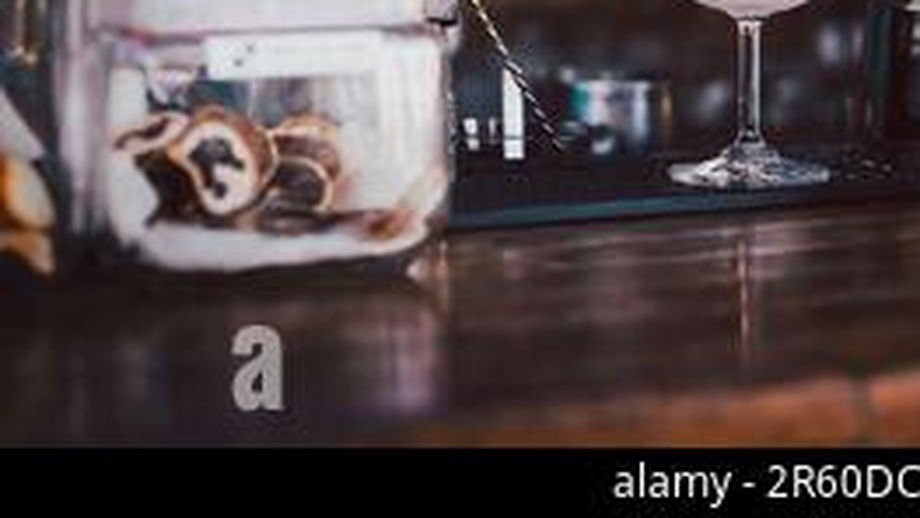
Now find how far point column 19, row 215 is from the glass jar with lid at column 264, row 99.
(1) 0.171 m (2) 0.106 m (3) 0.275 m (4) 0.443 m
2
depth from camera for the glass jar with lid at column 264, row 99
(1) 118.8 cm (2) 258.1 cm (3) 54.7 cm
1
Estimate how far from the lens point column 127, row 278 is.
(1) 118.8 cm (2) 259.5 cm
1
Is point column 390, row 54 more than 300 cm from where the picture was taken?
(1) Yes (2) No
2
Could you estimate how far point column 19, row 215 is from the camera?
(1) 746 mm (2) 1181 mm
2
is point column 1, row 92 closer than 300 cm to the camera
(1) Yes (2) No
1
